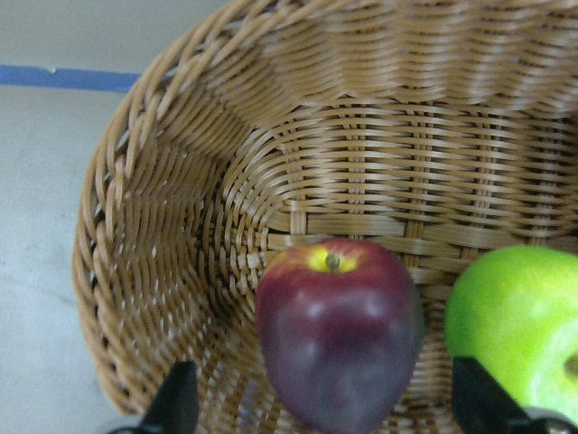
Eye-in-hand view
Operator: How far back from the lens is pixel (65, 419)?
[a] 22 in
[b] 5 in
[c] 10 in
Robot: [c] 10 in
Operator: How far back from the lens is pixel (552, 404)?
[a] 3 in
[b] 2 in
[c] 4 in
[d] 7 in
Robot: [d] 7 in
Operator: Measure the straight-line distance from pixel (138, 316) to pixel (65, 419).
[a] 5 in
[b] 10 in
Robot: [a] 5 in
